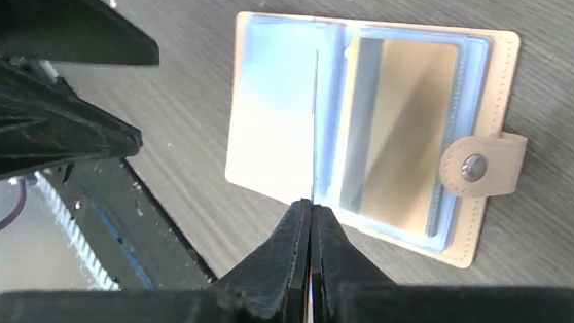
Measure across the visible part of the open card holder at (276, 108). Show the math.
Actual size ~ 10.4 cm
Opposite edges: (369, 235), (385, 22)
Size in the image = sqrt((385 - 369)**2 + (235 - 22)**2) = 214 px
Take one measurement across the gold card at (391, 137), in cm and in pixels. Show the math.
Actual size ~ 8.6 cm
Opposite edges: (379, 221), (406, 41)
Size in the image = sqrt((406 - 379)**2 + (221 - 41)**2) = 182 px
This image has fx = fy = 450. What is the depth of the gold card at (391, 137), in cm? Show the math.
Distance from the camera = focal length * actual size / size in the image = 450 * 8.6 / 182 = 21.3 cm
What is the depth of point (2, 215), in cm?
54.9
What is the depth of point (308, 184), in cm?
24.3
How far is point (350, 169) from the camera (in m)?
0.225
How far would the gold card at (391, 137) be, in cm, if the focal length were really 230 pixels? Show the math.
Distance from the camera = focal length * actual size / size in the image = 230 * 8.6 / 182 = 10.9 cm
